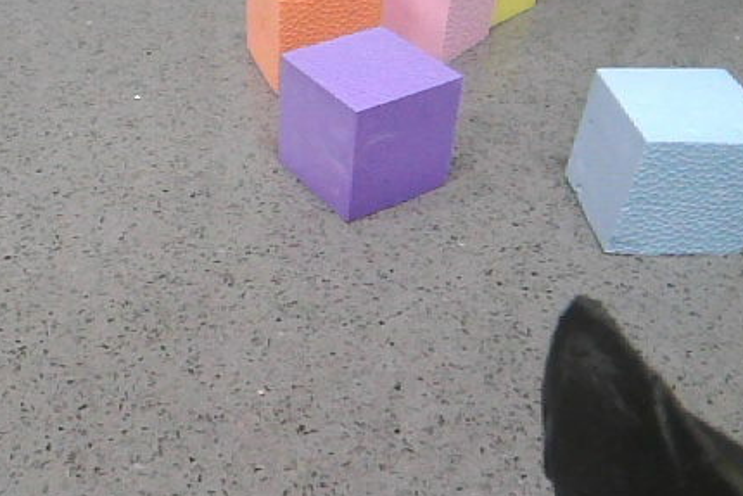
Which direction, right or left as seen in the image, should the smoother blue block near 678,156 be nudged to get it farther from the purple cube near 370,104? right
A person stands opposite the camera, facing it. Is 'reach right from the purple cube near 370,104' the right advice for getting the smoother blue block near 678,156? no
